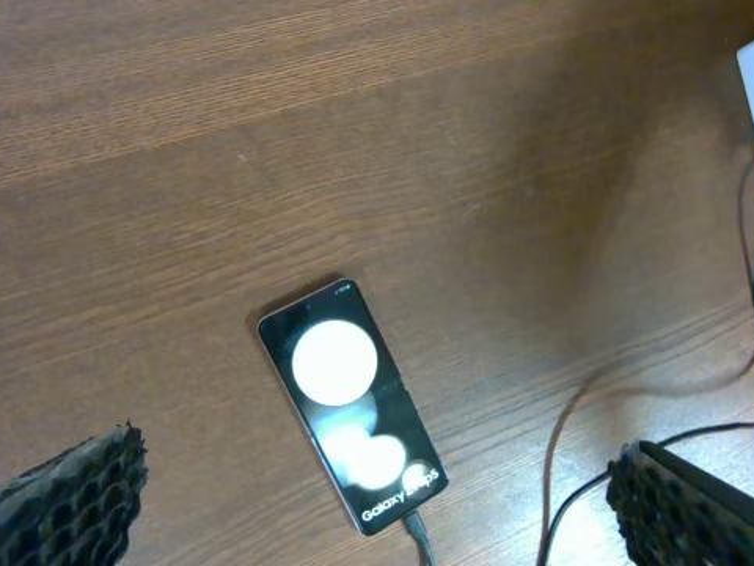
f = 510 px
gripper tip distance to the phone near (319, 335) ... 24.1 centimetres
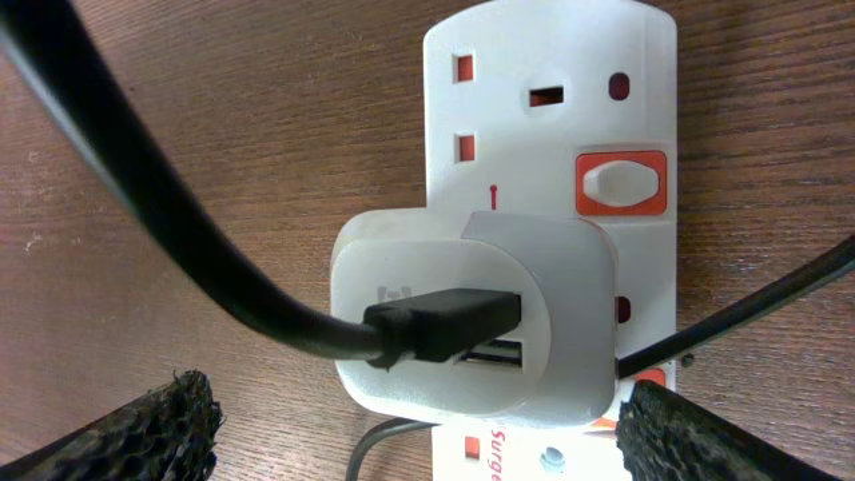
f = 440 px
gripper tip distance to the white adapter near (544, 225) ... 4.6 centimetres
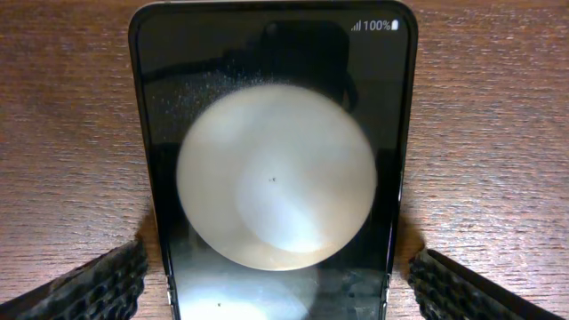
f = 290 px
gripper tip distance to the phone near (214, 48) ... 6.8 centimetres
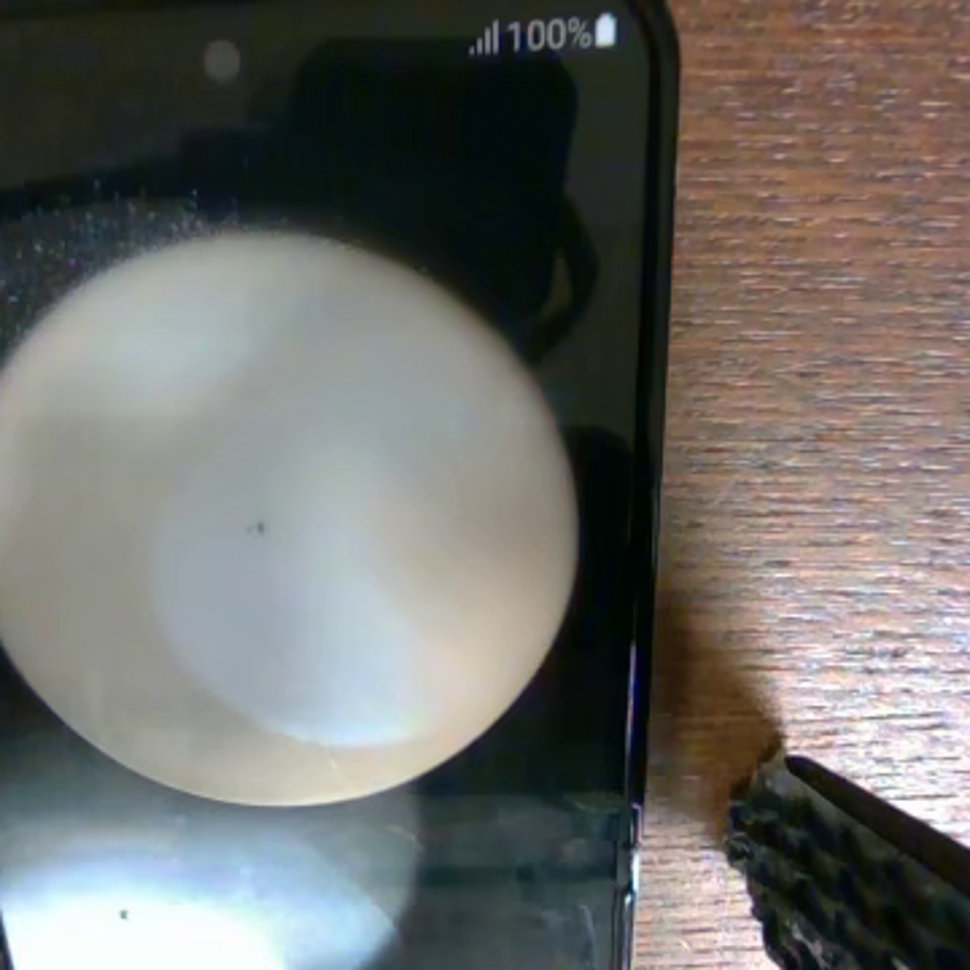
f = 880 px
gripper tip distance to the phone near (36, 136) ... 7.1 centimetres
